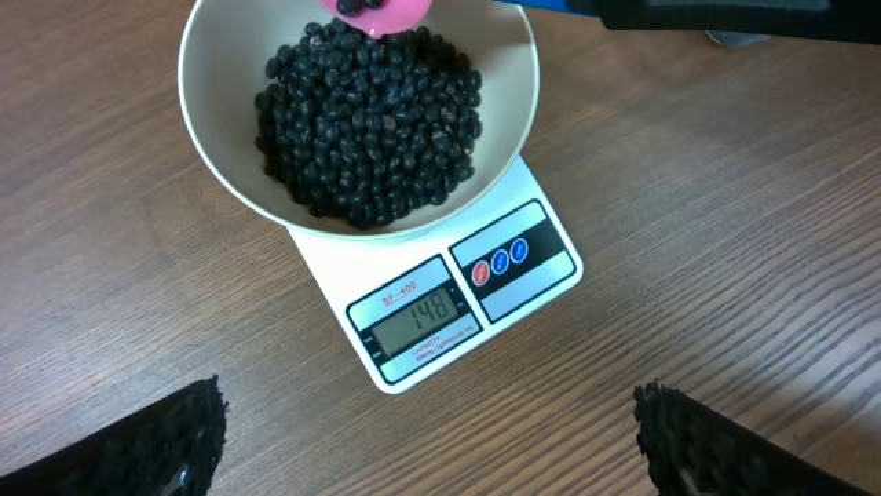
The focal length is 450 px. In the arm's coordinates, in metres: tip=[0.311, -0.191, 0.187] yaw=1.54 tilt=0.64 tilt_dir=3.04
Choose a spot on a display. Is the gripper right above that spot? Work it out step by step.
Display: at (415, 323)
Spot straight below the gripper: (423, 358)
Gap right in the picture ≈ -0.006 m
Gap up in the picture ≈ 0.022 m
Picture right, in the arm's axes = (cos(yaw), sin(yaw)) = (cos(1.54), sin(1.54)) = (0.031, 1.000)
Picture up, in the arm's axes = (-sin(yaw), cos(yaw)) = (-1.000, 0.031)
Move = gap right × picture right + gap up × picture up = -0.006 × (0.031, 1.000) + 0.022 × (-1.000, 0.031) = (-0.022, -0.005) m
Target = tip + move = (0.311, -0.191) + (-0.022, -0.005) = (0.289, -0.196) m
Distance to move = √((-0.022)² + (-0.005)²) = 0.023 m
Lined up (within 0.02 m)? 0.023 ≥ 0.02, so no
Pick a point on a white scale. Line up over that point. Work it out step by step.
White scale: at (445, 287)
Spot straight below the gripper: (423, 358)
Gap right in the picture ≈ 0.013 m
Gap up in the picture ≈ 0.043 m
Picture right, in the arm's axes = (cos(yaw), sin(yaw)) = (cos(1.54), sin(1.54)) = (0.031, 1.000)
Picture up, in the arm's axes = (-sin(yaw), cos(yaw)) = (-1.000, 0.031)
Move = gap right × picture right + gap up × picture up = 0.013 × (0.031, 1.000) + 0.043 × (-1.000, 0.031) = (-0.043, 0.014) m
Target = tip + move = (0.311, -0.191) + (-0.043, 0.014) = (0.268, -0.177) m
Distance to move = √((-0.043)² + 0.014²) = 0.045 m
Already lined up (within 0.02 m)? 0.045 ≥ 0.02, so no
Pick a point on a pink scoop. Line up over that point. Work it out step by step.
Pink scoop: at (372, 19)
Spot straight below the gripper: (423, 358)
Gap right in the picture ≈ -0.027 m
Gap up in the picture ≈ 0.151 m
Picture right, in the arm's axes = (cos(yaw), sin(yaw)) = (cos(1.54), sin(1.54)) = (0.031, 1.000)
Picture up, in the arm's axes = (-sin(yaw), cos(yaw)) = (-1.000, 0.031)
Move = gap right × picture right + gap up × picture up = -0.027 × (0.031, 1.000) + 0.151 × (-1.000, 0.031) = (-0.152, -0.022) m
Target = tip + move = (0.311, -0.191) + (-0.152, -0.022) = (0.159, -0.213) m
Distance to move = √((-0.152)² + (-0.022)²) = 0.154 m
Already lined up (within 0.02 m)? 0.154 ≥ 0.02, so no
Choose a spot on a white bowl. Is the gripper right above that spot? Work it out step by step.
White bowl: at (237, 32)
Spot straight below the gripper: (423, 358)
Gap right in the picture ≈ -0.101 m
Gap up in the picture ≈ 0.169 m
Picture right, in the arm's axes = (cos(yaw), sin(yaw)) = (cos(1.54), sin(1.54)) = (0.031, 1.000)
Picture up, in the arm's axes = (-sin(yaw), cos(yaw)) = (-1.000, 0.031)
Move = gap right × picture right + gap up × picture up = -0.101 × (0.031, 1.000) + 0.169 × (-1.000, 0.031) = (-0.172, -0.096) m
Target = tip + move = (0.311, -0.191) + (-0.172, -0.096) = (0.139, -0.287) m
Distance to move = √((-0.172)² + (-0.096)²) = 0.197 m
Lined up (within 0.02 m)? 0.197 ≥ 0.02, so no
